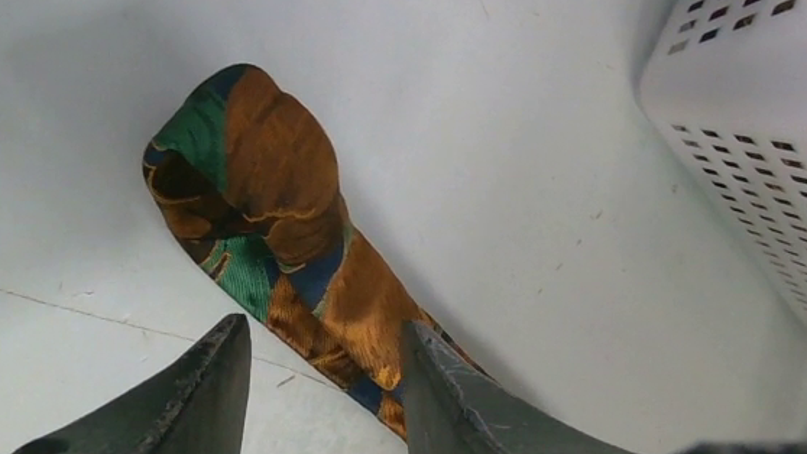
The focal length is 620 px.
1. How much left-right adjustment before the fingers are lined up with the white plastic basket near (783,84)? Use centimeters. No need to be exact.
15 right
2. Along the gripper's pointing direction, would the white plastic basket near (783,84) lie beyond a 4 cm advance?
yes
